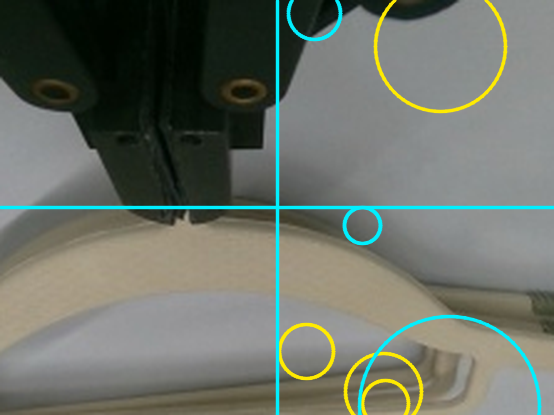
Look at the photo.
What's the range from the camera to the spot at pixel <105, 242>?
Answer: 10.5 cm
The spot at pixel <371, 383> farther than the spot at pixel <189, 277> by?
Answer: 5.6 cm
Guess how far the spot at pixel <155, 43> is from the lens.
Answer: 7.8 cm
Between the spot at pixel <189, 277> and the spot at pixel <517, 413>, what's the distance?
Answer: 13.2 cm
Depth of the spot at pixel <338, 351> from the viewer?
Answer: 16.3 cm
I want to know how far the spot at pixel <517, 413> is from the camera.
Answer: 18.3 cm
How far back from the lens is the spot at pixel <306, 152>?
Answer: 13.5 cm
